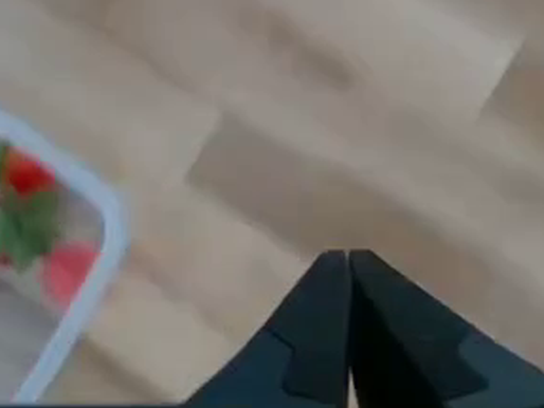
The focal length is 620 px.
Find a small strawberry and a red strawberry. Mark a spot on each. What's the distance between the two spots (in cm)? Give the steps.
Small strawberry: at (14, 169), depth ≈ 30.5 cm
Red strawberry: at (69, 260), depth ≈ 30.2 cm
Gap in the image plane ≈ 5.3 cm
Depth gap = 30.5 - 30.2 = 0.3 cm
Total distance = sqrt(gap in the image plane^2 + depth gap^2) = sqrt(5.3^2 + 0.3^2) = 5.3 cm
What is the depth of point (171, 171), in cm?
29.9
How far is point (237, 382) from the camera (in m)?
0.06
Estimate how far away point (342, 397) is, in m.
0.06
